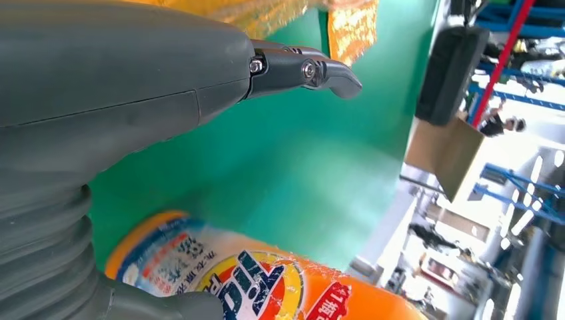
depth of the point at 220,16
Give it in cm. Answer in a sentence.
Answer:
In this image, the depth of the point at 220,16 is roughly 22.3 cm.
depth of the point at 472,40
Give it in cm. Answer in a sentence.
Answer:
In this image, the depth of the point at 472,40 is roughly 75.3 cm.
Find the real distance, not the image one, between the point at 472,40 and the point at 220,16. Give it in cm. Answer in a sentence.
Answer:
The point at 220,16 lies at a distance from the point at 472,40 of about 79.0 cm.
